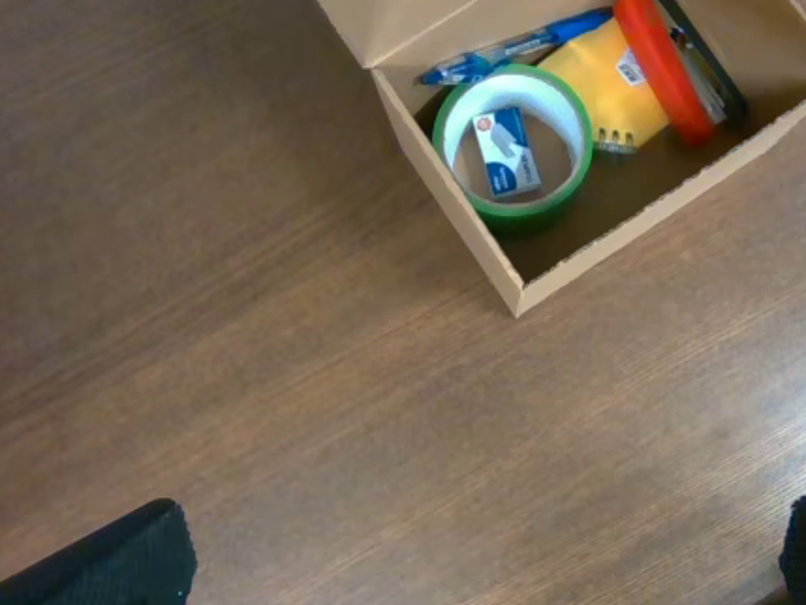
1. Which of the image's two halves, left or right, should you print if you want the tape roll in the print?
Right
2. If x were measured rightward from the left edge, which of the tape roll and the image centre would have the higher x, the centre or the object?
The object
